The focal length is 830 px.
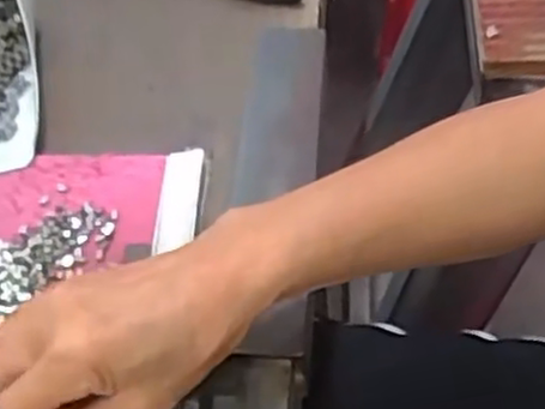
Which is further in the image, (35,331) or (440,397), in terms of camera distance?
(440,397)

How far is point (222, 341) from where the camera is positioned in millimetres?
362

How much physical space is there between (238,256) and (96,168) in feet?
0.559

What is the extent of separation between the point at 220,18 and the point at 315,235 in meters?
0.277

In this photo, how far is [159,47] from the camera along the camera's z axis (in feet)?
1.908

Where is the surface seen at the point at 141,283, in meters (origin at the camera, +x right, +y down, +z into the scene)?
(-0.056, 0.034, 0.360)

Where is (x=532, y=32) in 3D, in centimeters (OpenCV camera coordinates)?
(19.4, -12.8, 60.9)

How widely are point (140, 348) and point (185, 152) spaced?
0.594 ft

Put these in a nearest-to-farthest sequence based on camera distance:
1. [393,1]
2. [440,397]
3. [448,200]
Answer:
1. [448,200]
2. [440,397]
3. [393,1]

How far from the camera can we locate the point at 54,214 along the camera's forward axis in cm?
47.8

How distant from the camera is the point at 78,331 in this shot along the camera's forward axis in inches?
13.48

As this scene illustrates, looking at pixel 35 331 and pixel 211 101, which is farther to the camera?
pixel 211 101

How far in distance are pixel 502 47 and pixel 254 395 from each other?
1.084ft

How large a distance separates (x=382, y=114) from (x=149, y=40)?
19.88 inches

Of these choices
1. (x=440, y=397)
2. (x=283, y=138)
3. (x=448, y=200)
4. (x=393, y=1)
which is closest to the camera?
(x=448, y=200)

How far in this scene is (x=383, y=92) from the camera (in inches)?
39.74

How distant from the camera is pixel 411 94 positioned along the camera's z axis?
1018 mm

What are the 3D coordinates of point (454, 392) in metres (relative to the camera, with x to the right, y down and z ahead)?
(0.125, 0.129, 0.573)

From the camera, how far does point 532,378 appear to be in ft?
1.878

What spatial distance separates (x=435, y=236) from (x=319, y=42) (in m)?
0.221

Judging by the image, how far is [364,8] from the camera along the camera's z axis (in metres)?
1.626

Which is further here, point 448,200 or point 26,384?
point 448,200

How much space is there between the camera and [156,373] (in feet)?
1.156
